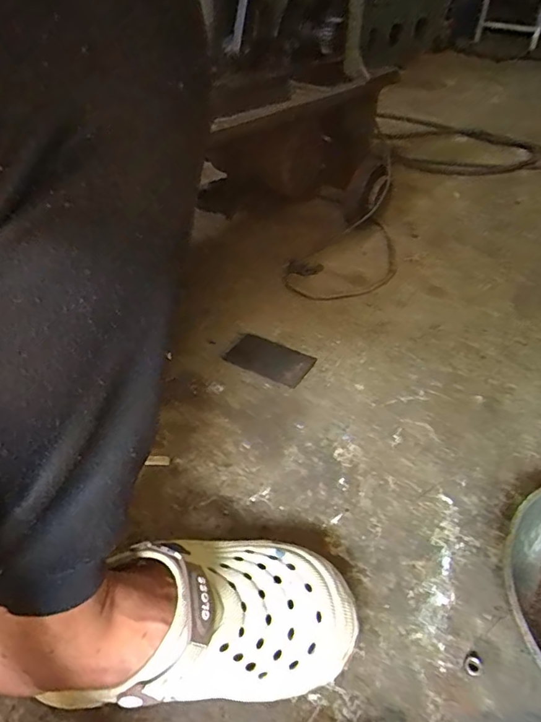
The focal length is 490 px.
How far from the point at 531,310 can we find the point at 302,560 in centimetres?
58.0

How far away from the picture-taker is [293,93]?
822mm

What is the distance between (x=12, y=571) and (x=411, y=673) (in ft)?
1.03

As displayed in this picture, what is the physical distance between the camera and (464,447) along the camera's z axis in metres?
0.57

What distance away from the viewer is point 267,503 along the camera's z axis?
51.7 centimetres

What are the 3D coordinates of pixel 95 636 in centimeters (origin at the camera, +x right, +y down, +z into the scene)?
(-11.2, 17.7, 31.5)

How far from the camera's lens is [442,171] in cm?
121.1

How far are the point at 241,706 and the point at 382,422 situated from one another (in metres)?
0.34

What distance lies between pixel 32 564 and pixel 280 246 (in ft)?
2.61

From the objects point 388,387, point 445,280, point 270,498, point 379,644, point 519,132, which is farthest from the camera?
point 519,132

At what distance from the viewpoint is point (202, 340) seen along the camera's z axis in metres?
0.73

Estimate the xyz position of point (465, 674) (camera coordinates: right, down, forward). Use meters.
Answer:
(0.156, 0.251, 0.394)

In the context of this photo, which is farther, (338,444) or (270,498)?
(338,444)

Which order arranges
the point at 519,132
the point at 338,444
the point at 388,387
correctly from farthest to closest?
the point at 519,132 > the point at 388,387 > the point at 338,444

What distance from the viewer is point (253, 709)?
0.38 meters

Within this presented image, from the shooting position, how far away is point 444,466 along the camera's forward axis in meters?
0.55

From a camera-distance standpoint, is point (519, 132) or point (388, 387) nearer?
point (388, 387)

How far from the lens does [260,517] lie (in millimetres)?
504

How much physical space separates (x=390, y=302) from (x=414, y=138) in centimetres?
80.6

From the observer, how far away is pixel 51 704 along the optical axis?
1.188 ft

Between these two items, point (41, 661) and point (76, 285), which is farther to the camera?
point (41, 661)

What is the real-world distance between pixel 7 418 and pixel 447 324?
66.7cm

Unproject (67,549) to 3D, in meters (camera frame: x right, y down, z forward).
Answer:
(-0.115, 0.107, 0.279)
